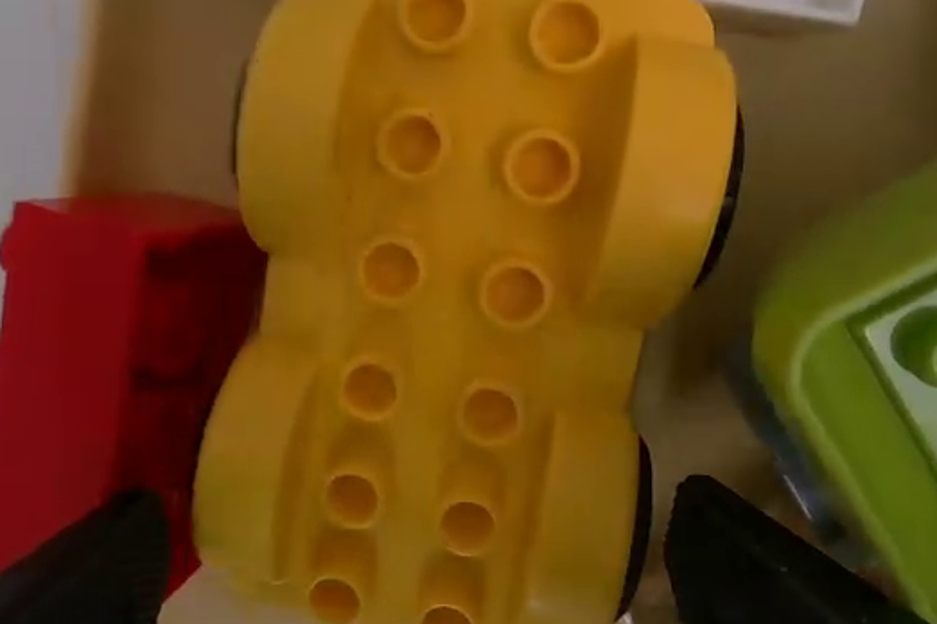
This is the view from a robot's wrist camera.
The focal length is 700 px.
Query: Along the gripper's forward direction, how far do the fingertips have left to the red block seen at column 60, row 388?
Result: About 6 mm
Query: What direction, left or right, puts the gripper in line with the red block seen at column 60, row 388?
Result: Left
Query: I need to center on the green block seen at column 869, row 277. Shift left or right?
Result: Right
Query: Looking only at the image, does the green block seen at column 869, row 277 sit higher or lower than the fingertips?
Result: Higher
